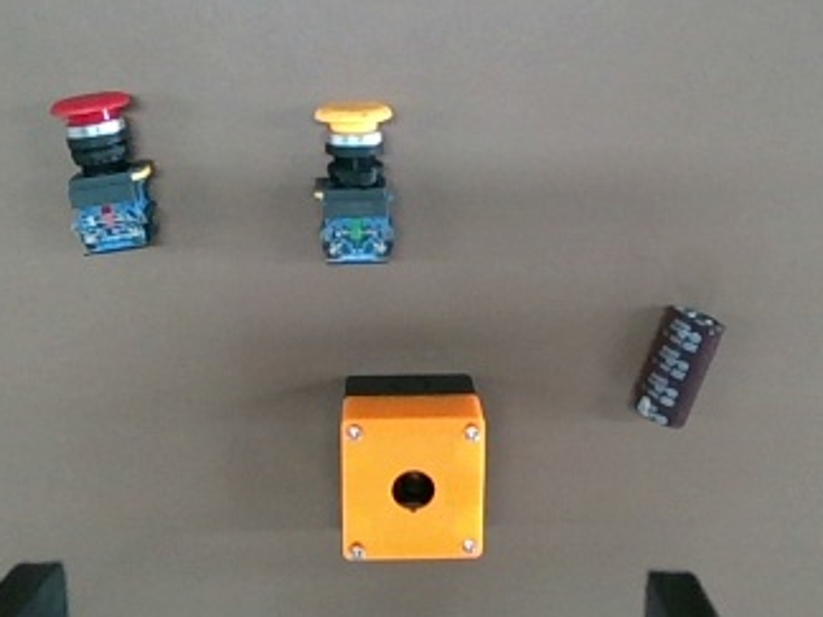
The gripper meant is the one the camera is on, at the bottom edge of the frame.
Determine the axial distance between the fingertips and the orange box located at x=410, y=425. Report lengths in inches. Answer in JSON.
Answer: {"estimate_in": 12.6}
